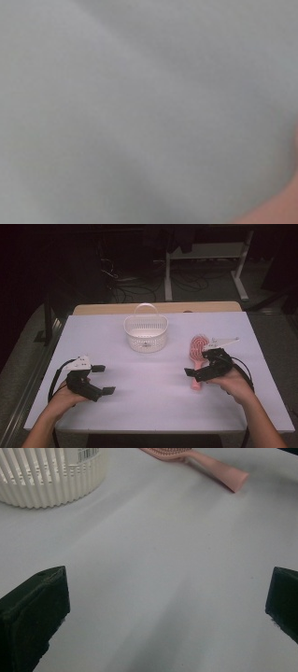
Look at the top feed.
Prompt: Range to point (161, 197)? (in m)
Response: approx. 0.175 m

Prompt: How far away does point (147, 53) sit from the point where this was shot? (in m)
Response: approx. 0.217 m

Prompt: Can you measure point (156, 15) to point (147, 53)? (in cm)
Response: approx. 2.9 cm

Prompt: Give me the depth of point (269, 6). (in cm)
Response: approx. 22.6 cm

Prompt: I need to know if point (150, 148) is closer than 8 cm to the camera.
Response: nope

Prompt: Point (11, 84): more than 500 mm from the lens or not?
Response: nope

